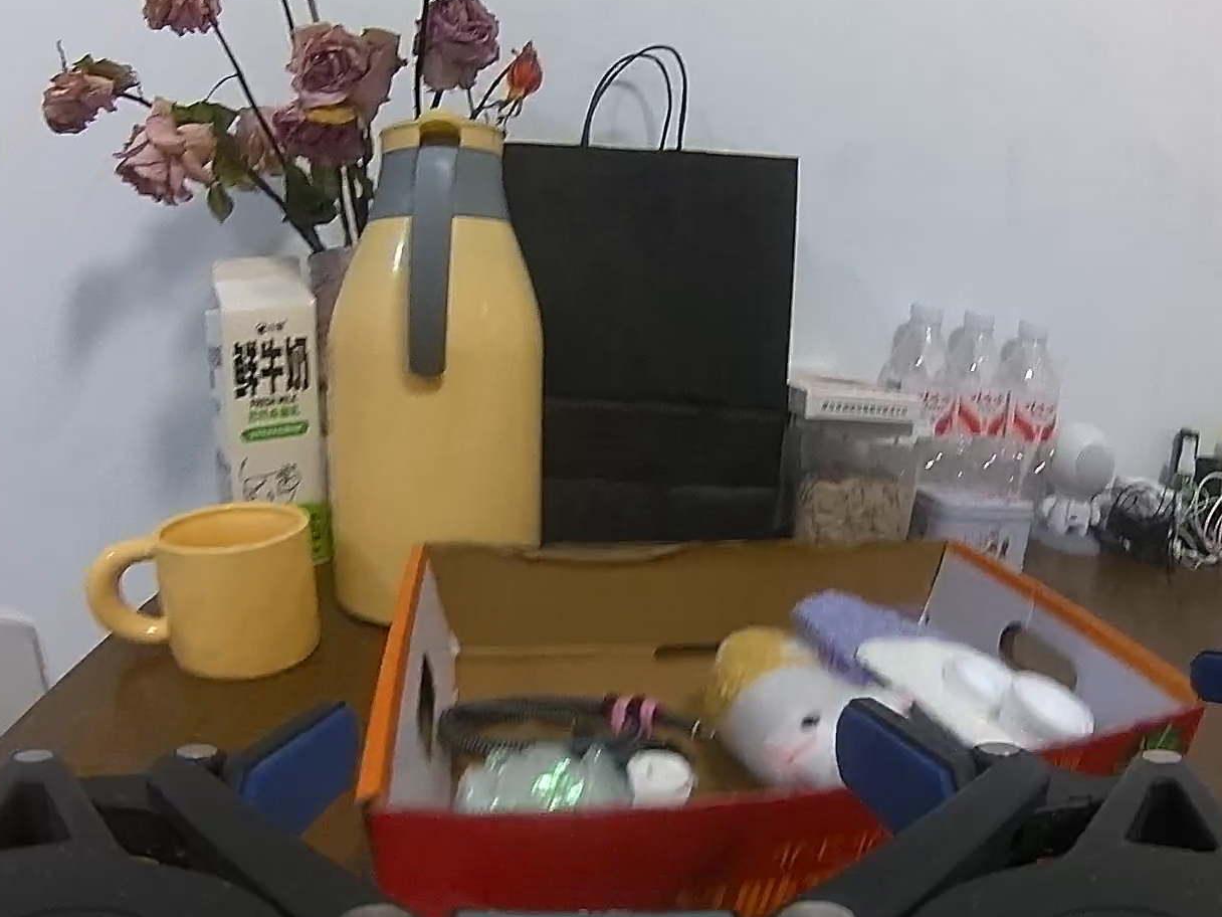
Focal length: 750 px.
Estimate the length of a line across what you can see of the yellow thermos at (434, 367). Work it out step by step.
Actual size ≈ 13.4 cm
Edge pixels: (326, 367), (543, 367)
Size in pixels = 543 − 326 = 217 px
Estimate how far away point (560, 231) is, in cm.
53.9
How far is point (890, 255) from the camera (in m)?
0.646
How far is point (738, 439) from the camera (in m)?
0.569
